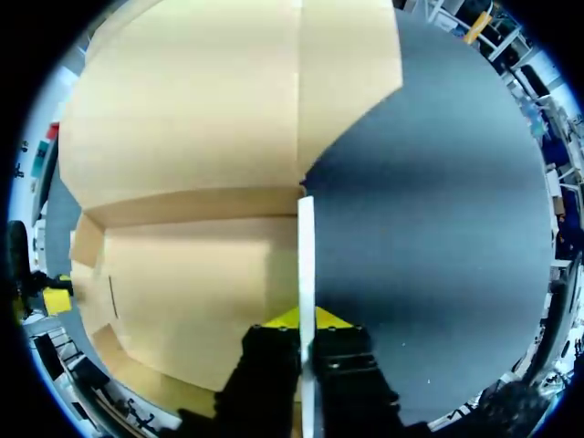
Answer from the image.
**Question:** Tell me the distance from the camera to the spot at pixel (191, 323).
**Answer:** 0.108 meters

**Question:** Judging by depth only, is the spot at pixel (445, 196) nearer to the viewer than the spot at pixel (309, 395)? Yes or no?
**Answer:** no

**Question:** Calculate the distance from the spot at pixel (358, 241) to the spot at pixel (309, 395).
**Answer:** 0.101 meters

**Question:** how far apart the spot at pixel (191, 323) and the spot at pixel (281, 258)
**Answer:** 0.084 meters

